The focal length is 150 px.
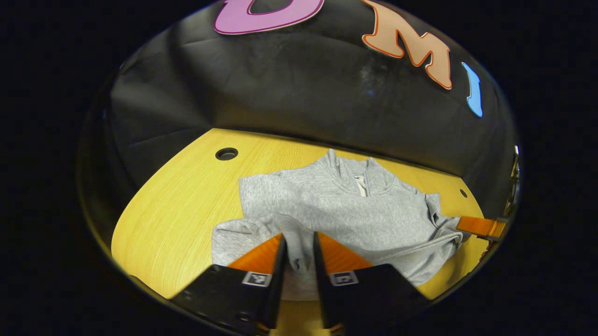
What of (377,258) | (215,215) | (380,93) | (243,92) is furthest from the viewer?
(243,92)

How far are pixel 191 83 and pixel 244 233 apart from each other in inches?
17.60

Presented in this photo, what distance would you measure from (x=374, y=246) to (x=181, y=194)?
0.32 m

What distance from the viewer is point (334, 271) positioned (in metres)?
0.07

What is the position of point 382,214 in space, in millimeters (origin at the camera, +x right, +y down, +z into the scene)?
(140, 83, 213)

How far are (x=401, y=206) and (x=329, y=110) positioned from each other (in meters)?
0.28

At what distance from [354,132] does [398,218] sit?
0.25m

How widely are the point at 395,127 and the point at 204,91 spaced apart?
52.1 centimetres

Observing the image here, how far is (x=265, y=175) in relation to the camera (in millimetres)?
234

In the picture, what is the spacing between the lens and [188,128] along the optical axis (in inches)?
14.17

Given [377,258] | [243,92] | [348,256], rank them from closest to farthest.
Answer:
1. [348,256]
2. [377,258]
3. [243,92]

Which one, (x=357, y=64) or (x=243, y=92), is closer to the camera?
(x=357, y=64)

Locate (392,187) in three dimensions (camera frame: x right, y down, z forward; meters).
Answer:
(0.189, 0.038, 0.260)

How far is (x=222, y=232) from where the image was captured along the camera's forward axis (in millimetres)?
142

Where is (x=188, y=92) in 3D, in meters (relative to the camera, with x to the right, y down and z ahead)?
(-0.321, -0.259, 0.283)

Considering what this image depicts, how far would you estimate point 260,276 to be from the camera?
0.198ft

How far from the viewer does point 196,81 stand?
0.859 ft

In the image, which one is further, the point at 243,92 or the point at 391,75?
the point at 243,92

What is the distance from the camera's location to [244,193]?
20.8cm

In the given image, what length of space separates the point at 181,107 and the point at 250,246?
0.46 meters

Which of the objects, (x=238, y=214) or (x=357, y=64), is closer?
(x=238, y=214)

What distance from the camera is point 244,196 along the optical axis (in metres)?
0.20

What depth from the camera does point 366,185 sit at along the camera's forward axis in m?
0.26
